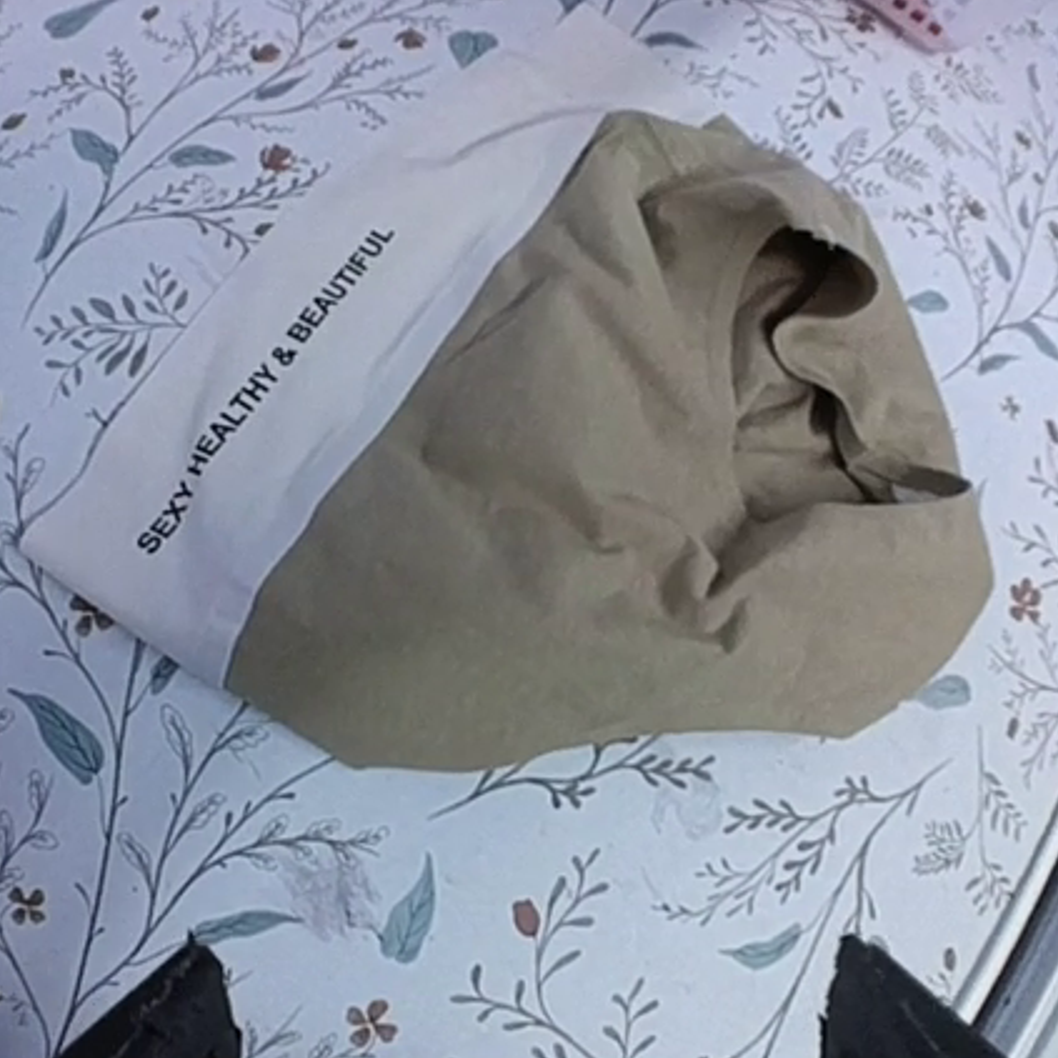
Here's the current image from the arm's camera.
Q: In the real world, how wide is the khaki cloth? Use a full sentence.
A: To fit around the khaki cloth, the fingers should spread 17.5 cm.
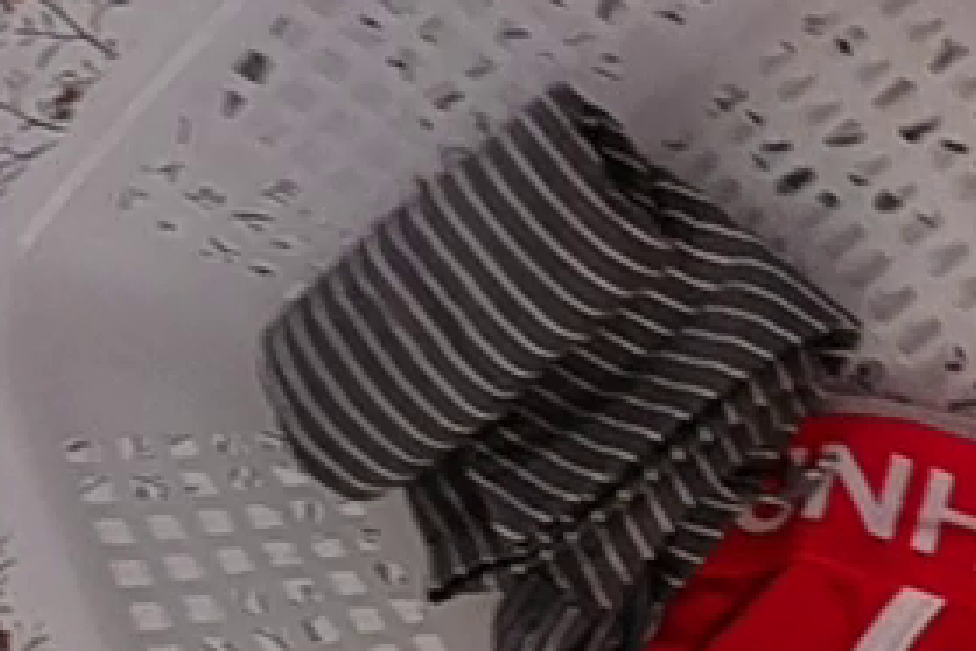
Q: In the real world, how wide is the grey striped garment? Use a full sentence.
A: To fit around the grey striped garment, the fingers should spread 10.2 cm.
